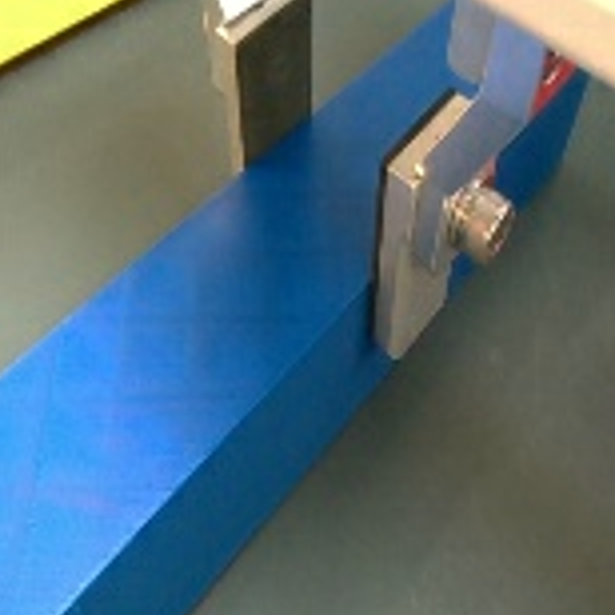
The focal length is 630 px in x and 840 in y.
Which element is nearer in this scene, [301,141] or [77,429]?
[77,429]

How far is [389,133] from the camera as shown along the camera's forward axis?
0.149 m

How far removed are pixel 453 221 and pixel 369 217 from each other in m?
0.024

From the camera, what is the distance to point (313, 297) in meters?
0.122

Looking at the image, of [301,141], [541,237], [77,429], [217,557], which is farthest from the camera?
[541,237]

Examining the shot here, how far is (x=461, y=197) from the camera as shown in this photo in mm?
113

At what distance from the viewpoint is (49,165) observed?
199mm

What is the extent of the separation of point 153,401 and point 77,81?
5.64 inches

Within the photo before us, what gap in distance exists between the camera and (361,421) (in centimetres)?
15.6

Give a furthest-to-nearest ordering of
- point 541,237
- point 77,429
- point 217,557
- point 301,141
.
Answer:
point 541,237
point 301,141
point 217,557
point 77,429

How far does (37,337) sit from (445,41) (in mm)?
123

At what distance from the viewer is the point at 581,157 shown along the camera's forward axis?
0.695ft

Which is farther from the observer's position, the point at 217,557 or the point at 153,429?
the point at 217,557

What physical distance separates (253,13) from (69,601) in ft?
0.300

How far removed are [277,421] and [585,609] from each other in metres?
0.077

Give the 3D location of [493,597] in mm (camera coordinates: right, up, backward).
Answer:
(41, -48, -135)

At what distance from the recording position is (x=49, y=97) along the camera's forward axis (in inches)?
8.49

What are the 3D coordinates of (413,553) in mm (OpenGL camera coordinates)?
(24, -42, -140)

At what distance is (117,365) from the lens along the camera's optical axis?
112 millimetres

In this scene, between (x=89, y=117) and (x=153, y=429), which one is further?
(x=89, y=117)

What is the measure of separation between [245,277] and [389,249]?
0.094ft

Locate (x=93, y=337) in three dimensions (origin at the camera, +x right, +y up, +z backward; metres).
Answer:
(-0.040, -0.004, -0.115)

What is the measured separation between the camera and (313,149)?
0.478ft
